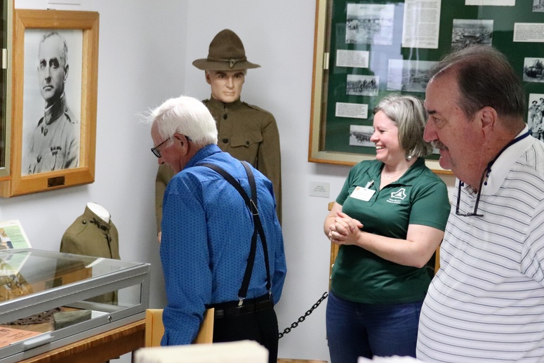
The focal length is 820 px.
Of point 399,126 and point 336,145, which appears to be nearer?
point 399,126

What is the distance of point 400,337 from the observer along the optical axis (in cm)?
348

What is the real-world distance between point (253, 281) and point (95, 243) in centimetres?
136

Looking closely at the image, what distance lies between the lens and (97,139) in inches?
179

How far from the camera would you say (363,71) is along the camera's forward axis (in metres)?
5.19

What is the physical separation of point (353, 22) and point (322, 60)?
30cm

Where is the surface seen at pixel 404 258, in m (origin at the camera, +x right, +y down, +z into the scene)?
(0.55, 0.32, 3.40)

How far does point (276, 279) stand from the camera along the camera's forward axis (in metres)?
3.39

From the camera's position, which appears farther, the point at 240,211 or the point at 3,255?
the point at 3,255

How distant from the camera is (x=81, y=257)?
3.76 meters

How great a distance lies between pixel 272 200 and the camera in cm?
321

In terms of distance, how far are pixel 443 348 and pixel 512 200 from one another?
411mm

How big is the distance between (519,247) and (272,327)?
4.64 feet

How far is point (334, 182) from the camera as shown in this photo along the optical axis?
537 cm

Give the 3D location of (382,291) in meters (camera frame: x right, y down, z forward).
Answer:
(0.47, 0.47, 3.48)

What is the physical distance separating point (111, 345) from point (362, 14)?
8.99 ft

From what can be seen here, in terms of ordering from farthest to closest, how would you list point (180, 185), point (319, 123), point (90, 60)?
point (319, 123)
point (90, 60)
point (180, 185)

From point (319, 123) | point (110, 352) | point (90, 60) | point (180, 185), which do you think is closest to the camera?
point (180, 185)

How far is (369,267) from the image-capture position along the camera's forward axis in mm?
3512

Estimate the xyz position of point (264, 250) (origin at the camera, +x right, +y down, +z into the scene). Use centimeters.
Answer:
(-3, 26, 307)

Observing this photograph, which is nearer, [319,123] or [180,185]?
[180,185]

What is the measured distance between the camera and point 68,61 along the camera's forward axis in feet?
13.7

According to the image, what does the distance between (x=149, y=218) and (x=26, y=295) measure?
2119mm
